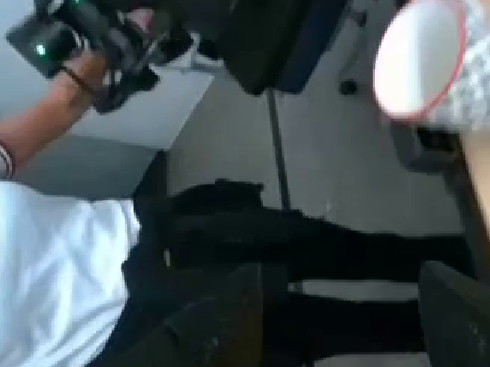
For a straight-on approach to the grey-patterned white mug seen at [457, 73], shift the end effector 9 cm right and 3 cm up.
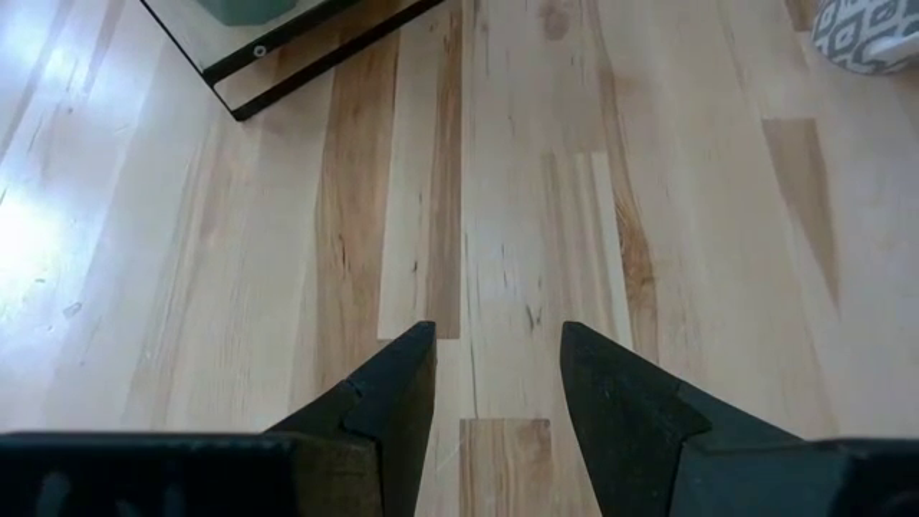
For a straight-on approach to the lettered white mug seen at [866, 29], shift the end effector 23 cm right and 9 cm up.
